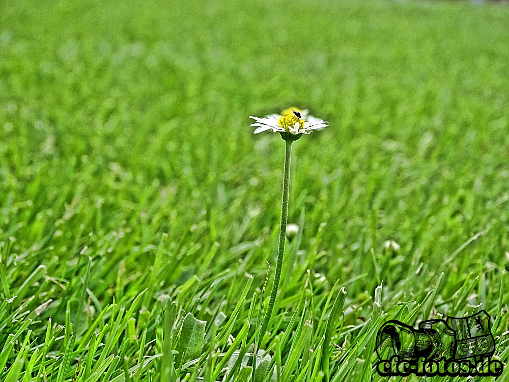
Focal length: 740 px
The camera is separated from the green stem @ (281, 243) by 7.9 inches.
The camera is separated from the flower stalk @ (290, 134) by 7.7 inches.
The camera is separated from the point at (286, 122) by 7.7 inches.
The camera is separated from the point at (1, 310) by 8.6 inches.
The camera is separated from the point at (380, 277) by 10.5 inches.
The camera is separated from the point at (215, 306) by 9.6 inches.
